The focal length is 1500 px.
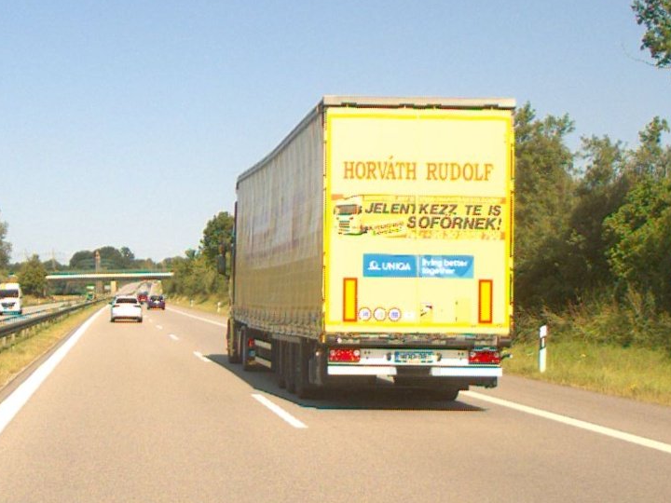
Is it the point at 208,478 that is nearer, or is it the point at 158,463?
the point at 208,478

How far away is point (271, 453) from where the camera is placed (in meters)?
14.8

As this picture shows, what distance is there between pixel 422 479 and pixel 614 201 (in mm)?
28120

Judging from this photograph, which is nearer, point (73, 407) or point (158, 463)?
point (158, 463)

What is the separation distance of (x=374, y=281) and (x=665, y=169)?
22.8 metres

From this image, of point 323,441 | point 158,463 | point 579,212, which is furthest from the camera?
point 579,212

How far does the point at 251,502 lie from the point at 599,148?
104 ft

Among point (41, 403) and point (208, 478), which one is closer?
point (208, 478)

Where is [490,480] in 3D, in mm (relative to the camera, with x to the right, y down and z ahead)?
(1300, 1847, 12957)

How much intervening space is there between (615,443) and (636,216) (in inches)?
883

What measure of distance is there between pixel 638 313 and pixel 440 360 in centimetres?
1727

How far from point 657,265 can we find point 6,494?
2790 centimetres

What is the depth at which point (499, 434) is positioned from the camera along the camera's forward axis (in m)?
17.3

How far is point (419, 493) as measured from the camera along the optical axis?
1203 cm

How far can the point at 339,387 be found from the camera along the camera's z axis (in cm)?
1951

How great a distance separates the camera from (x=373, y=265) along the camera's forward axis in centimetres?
1960

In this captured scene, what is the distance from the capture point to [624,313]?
124 ft

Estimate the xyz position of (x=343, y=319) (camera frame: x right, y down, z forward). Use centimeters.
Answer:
(9, 81, 1879)

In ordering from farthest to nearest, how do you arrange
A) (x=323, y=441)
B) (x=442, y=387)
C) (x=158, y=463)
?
1. (x=442, y=387)
2. (x=323, y=441)
3. (x=158, y=463)

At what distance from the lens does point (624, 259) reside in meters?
38.3

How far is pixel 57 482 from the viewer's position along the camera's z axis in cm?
1221

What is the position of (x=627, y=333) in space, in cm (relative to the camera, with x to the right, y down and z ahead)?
(676, 185, 3628)

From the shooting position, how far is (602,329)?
125 feet
